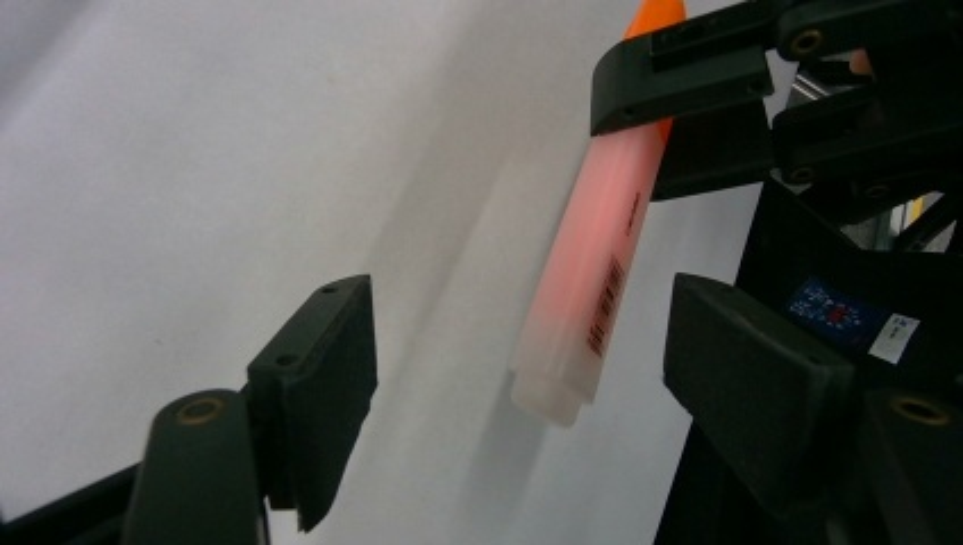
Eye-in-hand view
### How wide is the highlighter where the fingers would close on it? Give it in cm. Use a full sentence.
The true width of the highlighter is 1.9 cm.

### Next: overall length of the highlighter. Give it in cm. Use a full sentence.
At full length, the highlighter measures close to 7.0 cm.

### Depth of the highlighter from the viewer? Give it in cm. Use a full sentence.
The range from the camera to the highlighter is 10.8 cm.

